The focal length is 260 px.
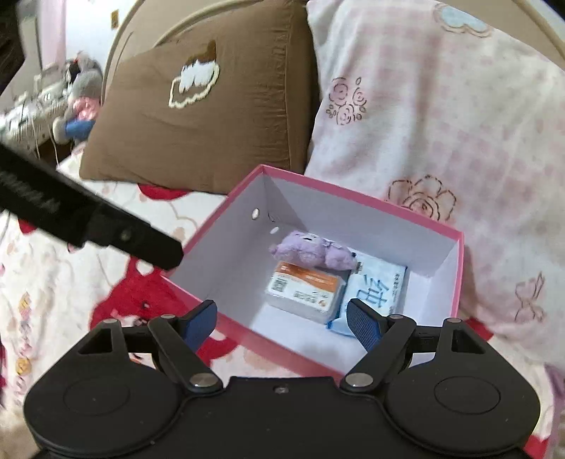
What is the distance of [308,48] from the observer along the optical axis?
0.32 meters

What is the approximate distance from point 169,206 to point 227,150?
162 millimetres

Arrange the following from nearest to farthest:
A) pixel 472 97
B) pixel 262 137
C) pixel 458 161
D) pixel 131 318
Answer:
pixel 472 97, pixel 458 161, pixel 131 318, pixel 262 137

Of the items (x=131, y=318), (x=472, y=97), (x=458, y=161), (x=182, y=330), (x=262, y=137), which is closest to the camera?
(x=182, y=330)

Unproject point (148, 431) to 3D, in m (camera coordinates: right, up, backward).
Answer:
(-0.027, -0.038, -0.036)

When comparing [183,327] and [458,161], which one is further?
[458,161]

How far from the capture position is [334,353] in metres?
0.29

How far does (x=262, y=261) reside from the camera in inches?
15.15

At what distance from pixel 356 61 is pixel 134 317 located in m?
0.46

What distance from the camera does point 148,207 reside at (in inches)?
18.50

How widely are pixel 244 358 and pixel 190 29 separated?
0.63 m

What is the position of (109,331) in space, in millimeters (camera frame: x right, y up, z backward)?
(-58, -31, -70)

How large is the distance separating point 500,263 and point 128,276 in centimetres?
54.6

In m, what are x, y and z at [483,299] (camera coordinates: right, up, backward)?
(0.276, -0.083, -0.273)

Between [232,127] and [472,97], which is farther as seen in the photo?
[232,127]

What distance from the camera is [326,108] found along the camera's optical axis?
338 mm

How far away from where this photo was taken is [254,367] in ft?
0.95

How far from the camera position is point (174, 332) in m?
0.08

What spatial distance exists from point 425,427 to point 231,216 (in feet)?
1.05

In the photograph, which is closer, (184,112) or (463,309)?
(463,309)

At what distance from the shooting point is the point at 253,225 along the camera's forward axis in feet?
1.29

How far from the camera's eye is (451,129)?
0.24 metres

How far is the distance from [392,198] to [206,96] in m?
0.33
